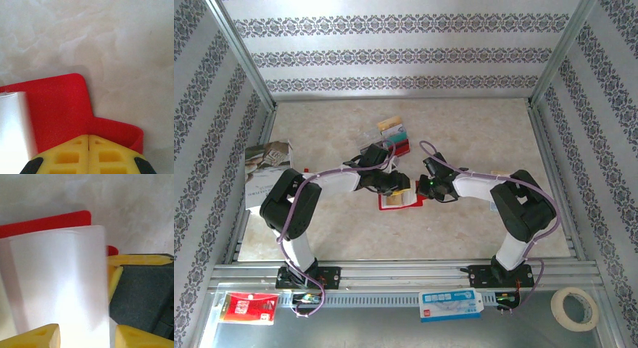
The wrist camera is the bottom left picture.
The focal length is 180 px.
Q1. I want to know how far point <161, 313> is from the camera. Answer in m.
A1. 0.110 meters

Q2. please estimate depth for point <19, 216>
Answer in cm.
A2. 10.4 centimeters

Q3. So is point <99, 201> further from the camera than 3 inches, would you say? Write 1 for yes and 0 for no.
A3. 1

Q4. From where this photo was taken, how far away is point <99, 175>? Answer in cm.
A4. 14.1 centimeters

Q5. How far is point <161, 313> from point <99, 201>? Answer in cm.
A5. 9.6 centimeters

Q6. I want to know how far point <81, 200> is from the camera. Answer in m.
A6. 0.134 meters

